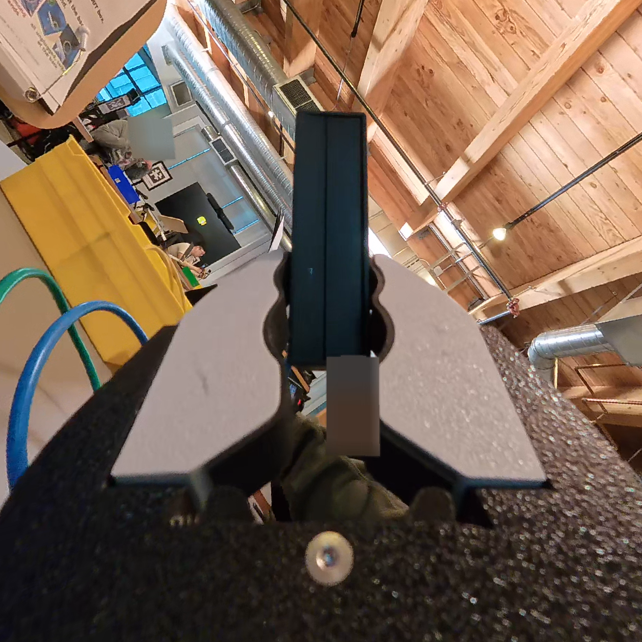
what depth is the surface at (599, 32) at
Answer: 1.858 m
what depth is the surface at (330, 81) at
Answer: 4.580 m
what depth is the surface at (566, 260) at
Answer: 3.258 m
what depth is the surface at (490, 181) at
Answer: 3.428 m
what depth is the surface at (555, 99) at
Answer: 2.498 m
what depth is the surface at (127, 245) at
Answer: 0.470 m
